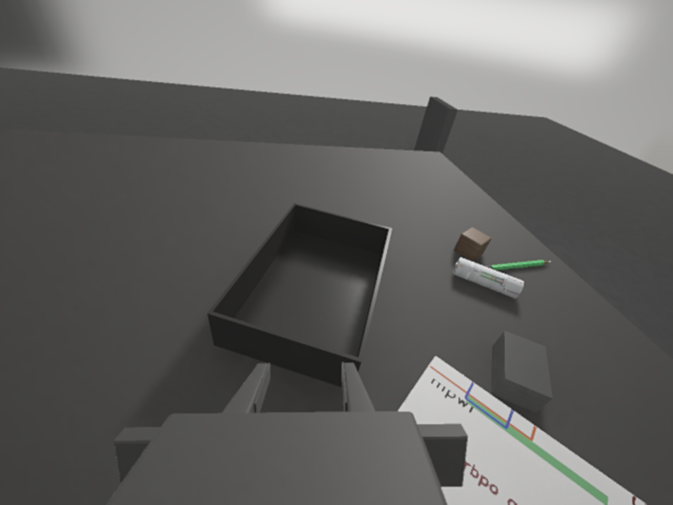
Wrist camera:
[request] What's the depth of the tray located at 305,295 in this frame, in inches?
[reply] 12.0
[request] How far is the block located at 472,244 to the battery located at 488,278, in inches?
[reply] 2.1
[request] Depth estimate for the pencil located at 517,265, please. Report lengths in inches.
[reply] 15.1
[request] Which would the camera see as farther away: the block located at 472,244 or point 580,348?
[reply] block located at 472,244
